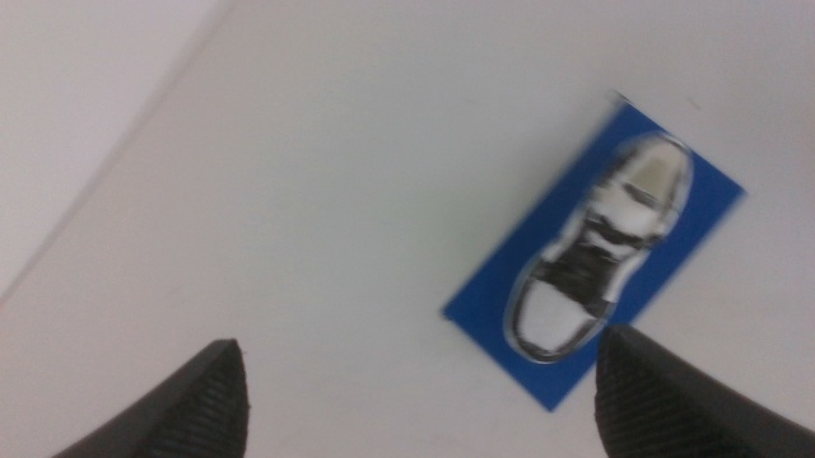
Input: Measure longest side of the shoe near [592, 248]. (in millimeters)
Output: 155 millimeters
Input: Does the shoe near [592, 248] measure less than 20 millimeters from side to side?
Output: no
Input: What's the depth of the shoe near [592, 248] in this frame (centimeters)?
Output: 33.4 centimeters
